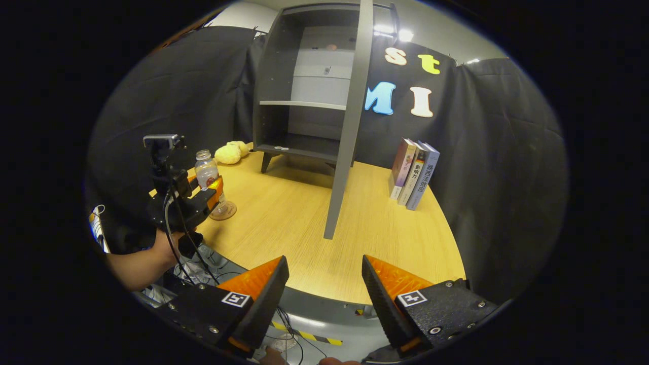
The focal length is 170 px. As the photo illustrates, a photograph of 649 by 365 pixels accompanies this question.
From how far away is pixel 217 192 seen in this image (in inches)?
11.33

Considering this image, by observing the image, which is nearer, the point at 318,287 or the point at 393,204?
the point at 318,287

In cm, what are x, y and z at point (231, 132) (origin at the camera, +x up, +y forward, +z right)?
(39.9, 86.9, -60.8)

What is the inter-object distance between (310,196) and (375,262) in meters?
0.40

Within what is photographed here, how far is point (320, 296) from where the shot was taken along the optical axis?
0.24m

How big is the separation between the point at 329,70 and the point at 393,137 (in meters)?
0.51

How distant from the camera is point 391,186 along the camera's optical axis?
601 mm

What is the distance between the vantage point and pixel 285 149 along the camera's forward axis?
20.42 inches

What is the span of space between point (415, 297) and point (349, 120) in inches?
7.73

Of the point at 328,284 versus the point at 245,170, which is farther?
the point at 245,170

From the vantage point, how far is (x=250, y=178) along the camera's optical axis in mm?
557

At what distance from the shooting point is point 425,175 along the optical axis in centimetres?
44.5

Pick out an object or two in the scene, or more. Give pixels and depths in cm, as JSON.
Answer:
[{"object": "dark cabinet", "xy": [299, 91], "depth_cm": 58.3}, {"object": "yellow soft toy", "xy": [230, 152], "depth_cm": 59.1}, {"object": "coaster", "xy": [226, 212], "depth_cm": 38.4}]

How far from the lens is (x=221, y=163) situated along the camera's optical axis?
62.6cm

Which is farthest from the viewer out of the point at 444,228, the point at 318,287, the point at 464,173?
the point at 464,173

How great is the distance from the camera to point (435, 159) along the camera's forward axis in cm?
40.2

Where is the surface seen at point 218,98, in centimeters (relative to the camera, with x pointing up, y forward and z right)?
(62.4, 70.3, -67.2)

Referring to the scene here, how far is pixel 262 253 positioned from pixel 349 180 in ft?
1.46
